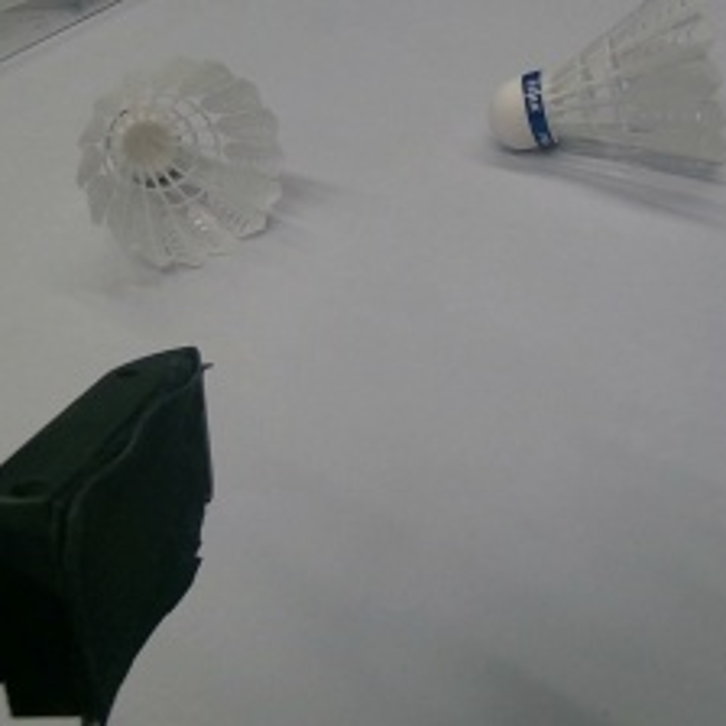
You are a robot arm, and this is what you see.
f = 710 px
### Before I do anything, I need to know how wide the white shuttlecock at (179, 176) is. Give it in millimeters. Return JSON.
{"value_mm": 62}

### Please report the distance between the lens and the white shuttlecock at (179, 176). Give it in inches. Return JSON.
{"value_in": 8.6}

